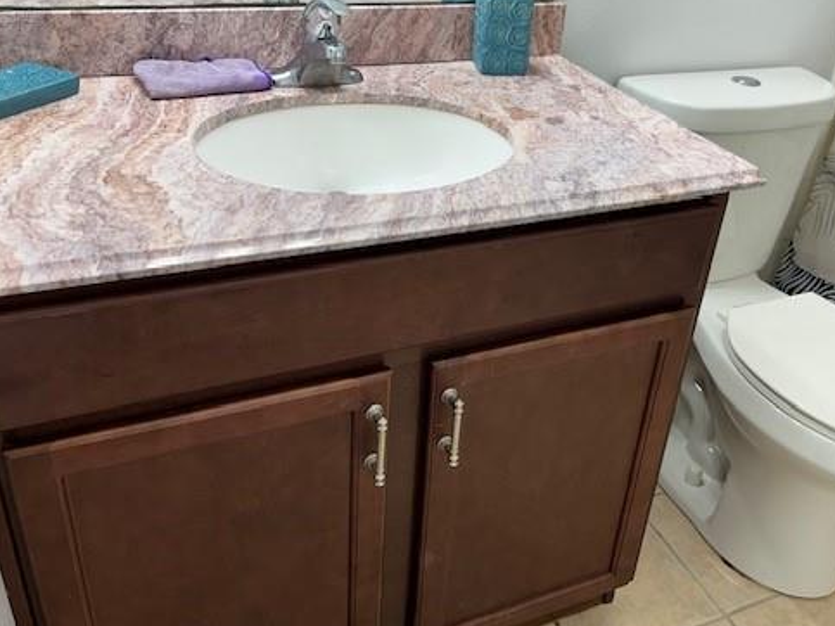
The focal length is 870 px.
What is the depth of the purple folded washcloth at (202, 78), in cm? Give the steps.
Edge pixels: (136, 79), (271, 77)
Actual span: about 18.1 cm
Span in pixels = sqrt((271 - 136)^2 + (79 - 77)^2) = 135 px
Depth = focal length * actual span / span in pixels = 870 * 18.1 / 135 = 116.6 cm
